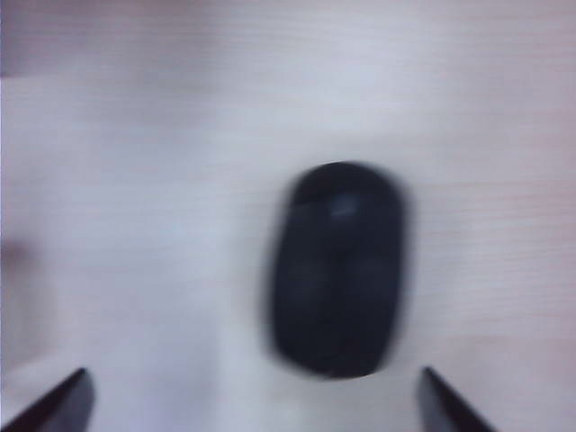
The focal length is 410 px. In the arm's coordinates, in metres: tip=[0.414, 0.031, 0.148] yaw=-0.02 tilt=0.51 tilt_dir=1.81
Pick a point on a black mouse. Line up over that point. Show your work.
Black mouse: pixel (337, 269)
Going straight down, the gripper lands at: (303, 288)
Error right in the image ~ 0.014 m
Error up in the image ~ 0.009 m
Image right, in the arm's axes = (cos(yaw), sin(yaw)) = (cos(-0.02), sin(-0.02)) = (1.000, -0.020)
Image up, in the arm's axes = (-sin(yaw), cos(yaw)) = (0.020, 1.000)
Move = error right * image right + error up * image up = 0.014 * (1.000, -0.020) + 0.009 * (0.020, 1.000) = (0.014, 0.009) m
Goal = tip + move = (0.414, 0.031) + (0.014, 0.009) = (0.428, 0.040) m
Length of the move = sqrt(0.014**2 + 0.009**2) = 0.017 m
Lined up to begin with (within 0.02 m)? 0.017 < 0.02, so yes
